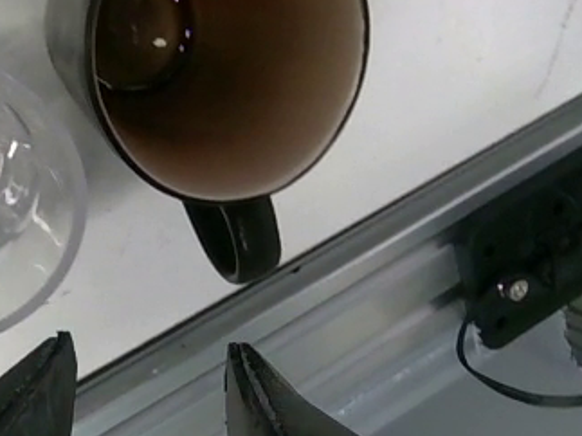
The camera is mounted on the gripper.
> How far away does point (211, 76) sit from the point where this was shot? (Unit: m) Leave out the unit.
0.214
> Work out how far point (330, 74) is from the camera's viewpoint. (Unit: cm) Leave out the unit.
17.8
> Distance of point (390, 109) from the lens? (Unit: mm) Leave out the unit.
285
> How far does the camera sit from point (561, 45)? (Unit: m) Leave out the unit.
0.323
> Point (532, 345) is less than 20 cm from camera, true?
no
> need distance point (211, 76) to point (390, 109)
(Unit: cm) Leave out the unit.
9.3
